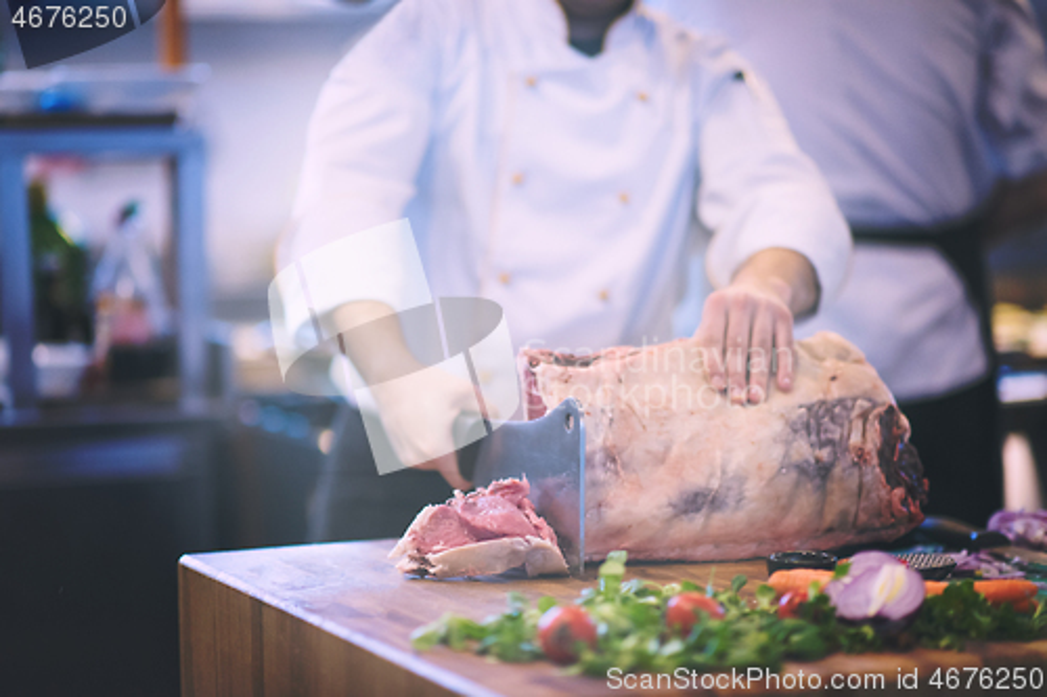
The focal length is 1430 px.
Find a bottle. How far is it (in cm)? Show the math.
Pixel: (130, 306)
Endpoints: (124, 206), (132, 379)
Span in the image = √((132 - 124)² + (379 - 206)²) = 173 px
Real span ≈ 26.3 cm
Distance = focal length · real span / span in the image = 1430 · 26.3 / 173 = 217.4 cm
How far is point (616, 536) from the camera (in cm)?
138.3
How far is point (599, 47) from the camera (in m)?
1.736
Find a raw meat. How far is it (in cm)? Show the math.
Pixel: (736, 455)
Endpoints: (530, 417), (924, 480)
Span in the image = √((924 - 530)² + (480 - 417)²) = 399 px
Real span ≈ 39.6 cm
Distance = focal length · real span / span in the image = 1430 · 39.6 / 399 = 141.9 cm
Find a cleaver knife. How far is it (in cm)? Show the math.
Pixel: (541, 467)
Endpoints: (507, 421), (583, 570)
Span in the image = √((583 - 507)² + (570 - 421)²) = 167 px
Real span ≈ 15.9 cm
Distance = focal length · real span / span in the image = 1430 · 15.9 / 167 = 136.1 cm
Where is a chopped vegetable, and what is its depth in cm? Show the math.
Pixel: (876, 589)
Endpoints: (826, 591), (922, 589)
Span in the image = √((922 - 826)² + (591 - 589)²) = 96 px
Real span ≈ 7.6 cm
Distance = focal length · real span / span in the image = 1430 · 7.6 / 96 = 113.2 cm
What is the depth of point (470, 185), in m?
1.683
